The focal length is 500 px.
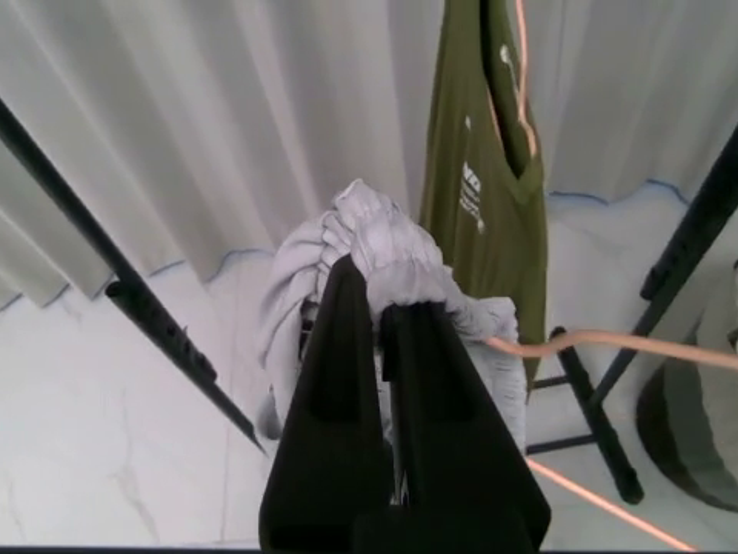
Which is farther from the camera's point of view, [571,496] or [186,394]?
[186,394]

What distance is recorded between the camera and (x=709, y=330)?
86.5cm

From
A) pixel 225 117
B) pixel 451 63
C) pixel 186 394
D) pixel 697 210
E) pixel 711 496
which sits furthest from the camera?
pixel 186 394

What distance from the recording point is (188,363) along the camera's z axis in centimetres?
71.2

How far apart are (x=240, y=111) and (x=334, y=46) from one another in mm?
260

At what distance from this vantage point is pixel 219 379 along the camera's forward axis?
1338 mm

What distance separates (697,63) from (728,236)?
500 mm

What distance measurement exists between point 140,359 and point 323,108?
88.0 centimetres

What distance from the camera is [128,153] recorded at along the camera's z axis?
1.131 meters

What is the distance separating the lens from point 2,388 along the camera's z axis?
1.388 metres

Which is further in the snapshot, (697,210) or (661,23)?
(661,23)

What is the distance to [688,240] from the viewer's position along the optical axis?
0.706 metres

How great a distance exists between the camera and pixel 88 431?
4.214 ft

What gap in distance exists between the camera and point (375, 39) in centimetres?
103.0

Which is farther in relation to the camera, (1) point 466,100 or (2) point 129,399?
(2) point 129,399

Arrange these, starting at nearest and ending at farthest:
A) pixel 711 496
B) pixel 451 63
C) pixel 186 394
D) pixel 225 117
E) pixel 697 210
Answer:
pixel 451 63
pixel 697 210
pixel 711 496
pixel 225 117
pixel 186 394

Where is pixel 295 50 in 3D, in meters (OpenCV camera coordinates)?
(-0.152, -0.467, 1.016)

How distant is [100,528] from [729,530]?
1.353 metres

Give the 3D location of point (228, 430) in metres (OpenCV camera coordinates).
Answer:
(-0.361, 0.392, 1.249)

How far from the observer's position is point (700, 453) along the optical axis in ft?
2.899

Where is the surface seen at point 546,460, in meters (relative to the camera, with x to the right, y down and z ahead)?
(0.384, 0.402, 1.115)

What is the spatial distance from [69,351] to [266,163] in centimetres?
84.5

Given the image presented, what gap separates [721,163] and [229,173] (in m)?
1.041
